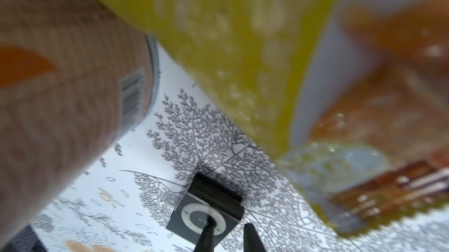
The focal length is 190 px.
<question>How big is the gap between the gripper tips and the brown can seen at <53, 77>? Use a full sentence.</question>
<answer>The gap between the jaw tips and the brown can seen at <53, 77> is about 8.9cm.</answer>
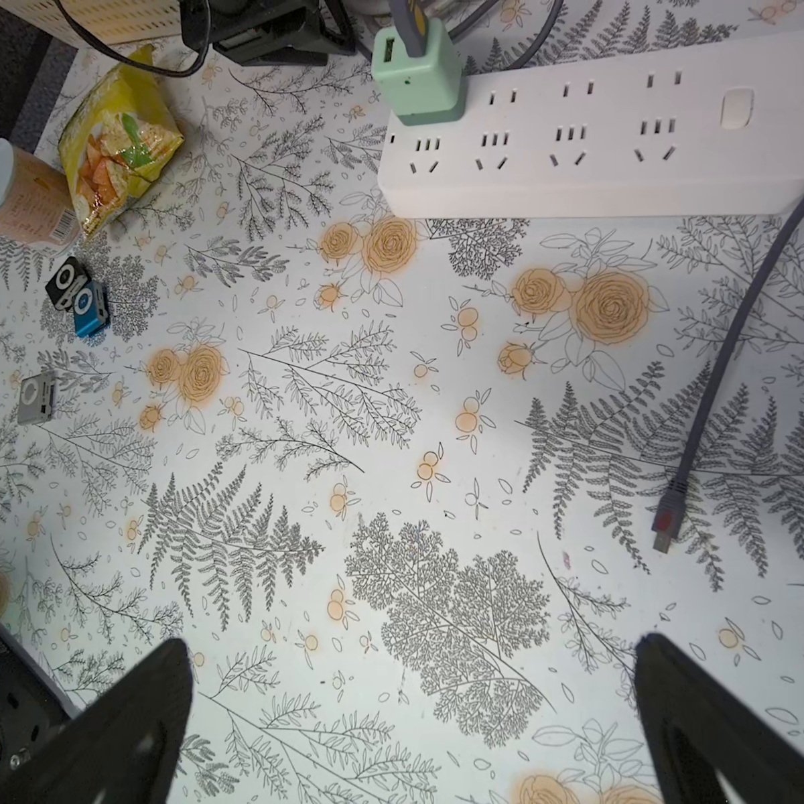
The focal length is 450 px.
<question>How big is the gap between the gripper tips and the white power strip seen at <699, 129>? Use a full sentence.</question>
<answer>The gap between the jaw tips and the white power strip seen at <699, 129> is about 26.0cm.</answer>
